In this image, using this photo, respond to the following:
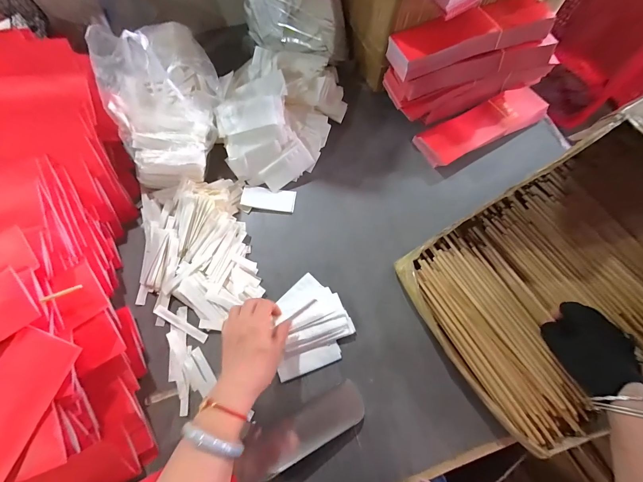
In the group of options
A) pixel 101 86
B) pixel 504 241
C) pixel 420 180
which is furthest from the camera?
pixel 420 180

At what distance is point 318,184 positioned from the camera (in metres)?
0.551

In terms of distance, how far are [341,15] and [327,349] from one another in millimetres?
643

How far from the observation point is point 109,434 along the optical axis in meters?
0.377

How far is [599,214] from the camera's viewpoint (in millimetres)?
468

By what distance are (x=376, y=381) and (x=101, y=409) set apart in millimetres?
368

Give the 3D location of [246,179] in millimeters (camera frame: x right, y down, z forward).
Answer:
(-137, -113, 542)

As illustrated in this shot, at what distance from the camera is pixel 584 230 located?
19.25 inches

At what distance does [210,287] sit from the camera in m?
0.460

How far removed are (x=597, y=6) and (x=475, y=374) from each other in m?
1.693

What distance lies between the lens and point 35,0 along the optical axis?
545 millimetres

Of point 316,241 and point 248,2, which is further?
point 248,2

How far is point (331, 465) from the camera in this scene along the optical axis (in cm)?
38.7

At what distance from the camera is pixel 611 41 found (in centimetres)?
121.1

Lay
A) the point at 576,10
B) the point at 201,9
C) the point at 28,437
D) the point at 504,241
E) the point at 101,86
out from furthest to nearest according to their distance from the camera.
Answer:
the point at 576,10 > the point at 201,9 > the point at 504,241 > the point at 101,86 > the point at 28,437

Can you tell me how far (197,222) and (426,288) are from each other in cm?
37.8

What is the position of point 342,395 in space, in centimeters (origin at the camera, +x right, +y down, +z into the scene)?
(3.0, 21.9, 42.1)

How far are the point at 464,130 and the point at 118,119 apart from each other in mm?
602

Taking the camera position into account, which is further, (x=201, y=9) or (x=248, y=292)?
(x=201, y=9)

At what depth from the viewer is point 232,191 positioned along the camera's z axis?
54.0cm

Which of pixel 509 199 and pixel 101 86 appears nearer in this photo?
pixel 101 86

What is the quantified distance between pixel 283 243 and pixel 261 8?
470mm

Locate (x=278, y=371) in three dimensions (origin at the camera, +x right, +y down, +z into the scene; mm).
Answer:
(-64, 194, 441)
